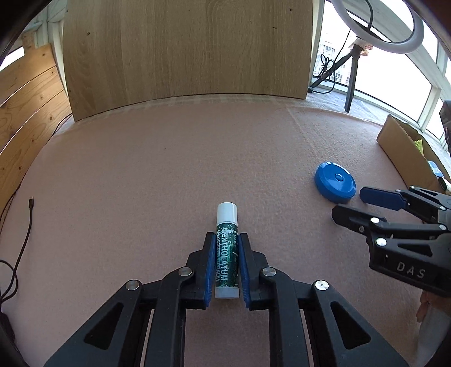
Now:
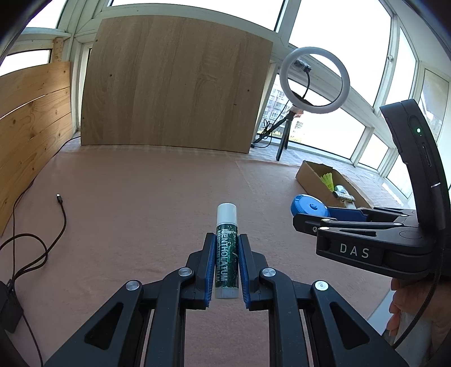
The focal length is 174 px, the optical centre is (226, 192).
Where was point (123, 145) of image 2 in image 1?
[119, 108]
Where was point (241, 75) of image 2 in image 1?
out of view
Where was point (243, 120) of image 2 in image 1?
[292, 51]
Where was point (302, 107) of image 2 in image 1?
[370, 41]
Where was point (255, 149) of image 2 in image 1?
[314, 95]
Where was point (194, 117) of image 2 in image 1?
[213, 50]
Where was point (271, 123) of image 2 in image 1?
[331, 60]
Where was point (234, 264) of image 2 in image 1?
on the gripper
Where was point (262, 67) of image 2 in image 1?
out of view
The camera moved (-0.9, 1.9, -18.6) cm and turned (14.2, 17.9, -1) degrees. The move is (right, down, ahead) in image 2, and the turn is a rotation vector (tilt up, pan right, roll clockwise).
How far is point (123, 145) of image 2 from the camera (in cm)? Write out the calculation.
Match in image 1: (119, 108)
Lens distortion: too large to triangulate
Estimated depth ≈ 42.6 cm
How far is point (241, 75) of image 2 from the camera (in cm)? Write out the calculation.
Match in image 1: out of view, so can't triangulate
Estimated depth ≈ 43.6 cm
